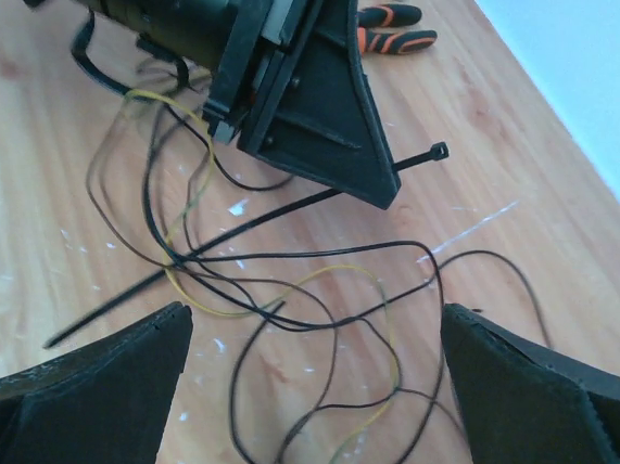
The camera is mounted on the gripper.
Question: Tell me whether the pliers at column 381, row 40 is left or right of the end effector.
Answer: Right.

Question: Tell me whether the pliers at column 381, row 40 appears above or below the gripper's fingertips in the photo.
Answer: Above.

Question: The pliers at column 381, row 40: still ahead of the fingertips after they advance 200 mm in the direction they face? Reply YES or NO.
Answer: YES.

